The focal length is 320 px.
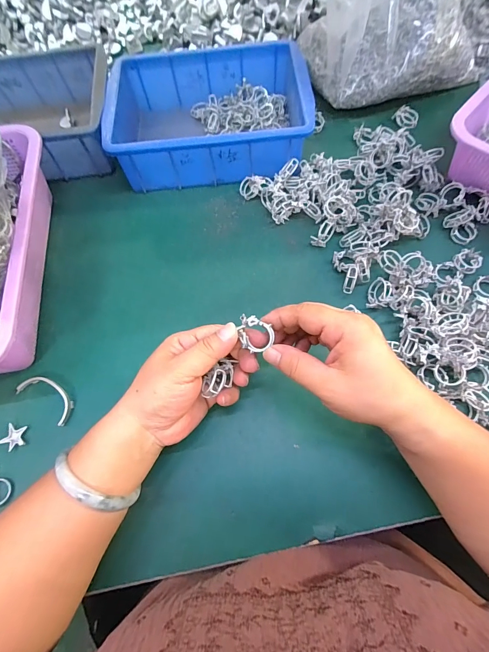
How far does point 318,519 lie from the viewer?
0.264m

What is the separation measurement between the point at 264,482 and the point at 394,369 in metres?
0.152

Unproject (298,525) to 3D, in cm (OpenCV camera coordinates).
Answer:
(4.5, 16.7, 26.4)

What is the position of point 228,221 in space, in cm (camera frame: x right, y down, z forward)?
(-2.1, -13.1, 39.5)

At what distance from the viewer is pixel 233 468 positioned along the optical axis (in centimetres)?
28.3

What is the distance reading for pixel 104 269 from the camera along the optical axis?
1.234 ft

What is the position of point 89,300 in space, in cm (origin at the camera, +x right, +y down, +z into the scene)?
(-17.5, -2.8, 35.8)

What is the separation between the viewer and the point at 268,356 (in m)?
0.237

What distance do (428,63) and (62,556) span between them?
2.068 feet

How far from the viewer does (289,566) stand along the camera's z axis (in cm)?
24.0

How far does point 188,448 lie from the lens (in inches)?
11.47

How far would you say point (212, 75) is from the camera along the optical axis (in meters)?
0.438

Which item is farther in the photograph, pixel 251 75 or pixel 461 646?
pixel 251 75

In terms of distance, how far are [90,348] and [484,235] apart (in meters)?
0.455

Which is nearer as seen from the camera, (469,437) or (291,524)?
(469,437)

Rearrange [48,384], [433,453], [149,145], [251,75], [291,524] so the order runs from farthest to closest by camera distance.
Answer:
[251,75] → [149,145] → [48,384] → [291,524] → [433,453]

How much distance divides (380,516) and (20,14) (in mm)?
848

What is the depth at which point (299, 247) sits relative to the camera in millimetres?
373

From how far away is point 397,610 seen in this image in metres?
0.179

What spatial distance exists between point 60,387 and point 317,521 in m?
0.271

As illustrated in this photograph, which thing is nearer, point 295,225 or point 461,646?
point 461,646

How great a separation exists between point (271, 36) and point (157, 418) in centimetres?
57.0

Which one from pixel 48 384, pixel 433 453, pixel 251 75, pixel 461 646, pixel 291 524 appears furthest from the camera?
pixel 251 75
